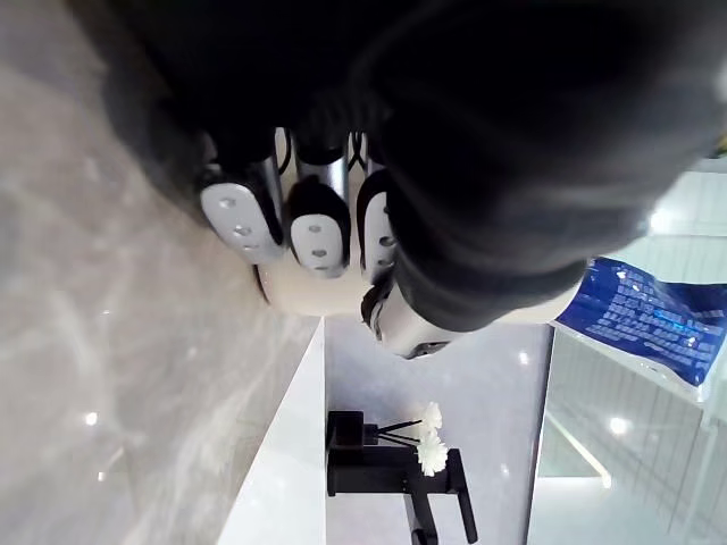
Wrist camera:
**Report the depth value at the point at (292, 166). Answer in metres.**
It's 0.11 m away.

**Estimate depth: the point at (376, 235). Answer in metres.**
It's about 0.09 m away.

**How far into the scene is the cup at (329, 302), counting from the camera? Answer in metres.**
It's about 0.16 m away.

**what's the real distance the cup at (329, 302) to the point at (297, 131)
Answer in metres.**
That's roughly 0.09 m.

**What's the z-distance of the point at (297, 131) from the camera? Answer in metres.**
0.08 m.

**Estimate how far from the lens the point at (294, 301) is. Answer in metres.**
The camera is 0.16 m from the point at (294, 301).

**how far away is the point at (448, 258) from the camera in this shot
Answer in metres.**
Roughly 0.06 m.

